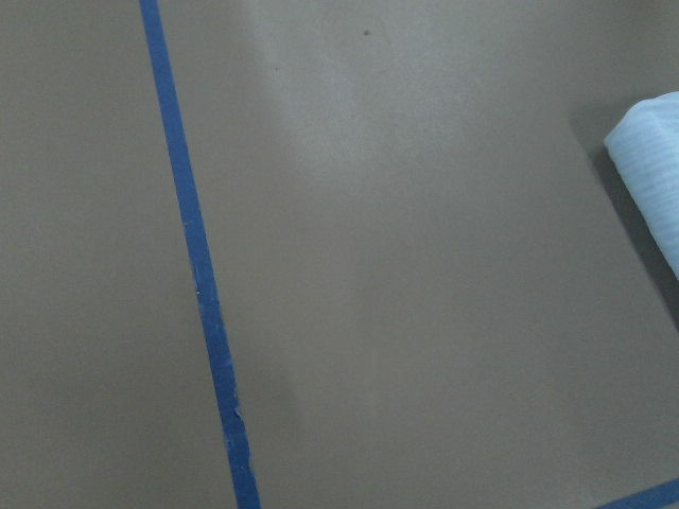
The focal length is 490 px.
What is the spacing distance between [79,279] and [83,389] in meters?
0.052

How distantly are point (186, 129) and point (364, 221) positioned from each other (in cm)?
10.8

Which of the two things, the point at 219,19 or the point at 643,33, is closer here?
the point at 219,19

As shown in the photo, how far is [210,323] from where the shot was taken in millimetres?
239

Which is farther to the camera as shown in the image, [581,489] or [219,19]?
[219,19]

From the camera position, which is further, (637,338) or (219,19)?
(219,19)

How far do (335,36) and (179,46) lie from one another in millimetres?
90

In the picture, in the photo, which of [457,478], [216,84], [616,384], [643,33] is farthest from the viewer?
[643,33]

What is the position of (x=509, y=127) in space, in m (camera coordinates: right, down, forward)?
(0.099, -0.076, 0.289)

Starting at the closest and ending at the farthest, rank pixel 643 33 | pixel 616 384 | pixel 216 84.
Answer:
1. pixel 616 384
2. pixel 216 84
3. pixel 643 33

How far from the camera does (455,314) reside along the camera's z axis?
0.834 ft

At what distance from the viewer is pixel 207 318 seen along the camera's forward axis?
0.239 metres

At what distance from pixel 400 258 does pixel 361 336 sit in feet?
0.152

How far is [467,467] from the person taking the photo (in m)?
0.234

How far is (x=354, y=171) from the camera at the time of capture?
270mm

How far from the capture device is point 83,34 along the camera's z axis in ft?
0.901

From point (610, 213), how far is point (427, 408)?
0.155 metres

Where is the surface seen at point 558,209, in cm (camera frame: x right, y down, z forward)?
(12.3, -2.7, 27.8)

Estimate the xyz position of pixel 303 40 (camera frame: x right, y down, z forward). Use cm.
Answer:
(-2.1, -12.7, 29.0)

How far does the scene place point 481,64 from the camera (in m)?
0.299

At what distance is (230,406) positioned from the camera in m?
0.230

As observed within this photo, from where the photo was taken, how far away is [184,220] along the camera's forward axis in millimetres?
252

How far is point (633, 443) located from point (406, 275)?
14.1 cm
